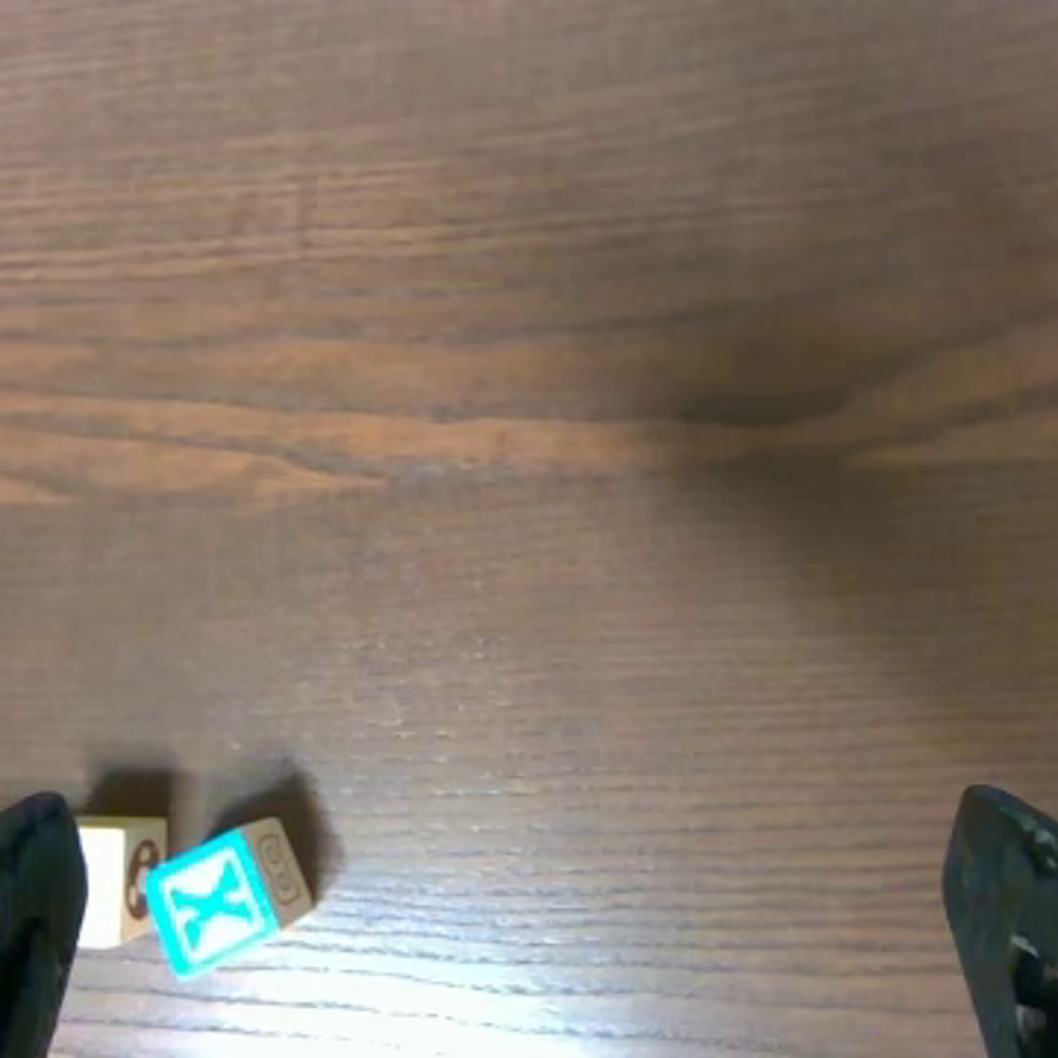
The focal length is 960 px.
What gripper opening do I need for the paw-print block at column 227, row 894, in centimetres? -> About 3.8 cm
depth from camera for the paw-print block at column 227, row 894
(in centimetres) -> About 24.6 cm
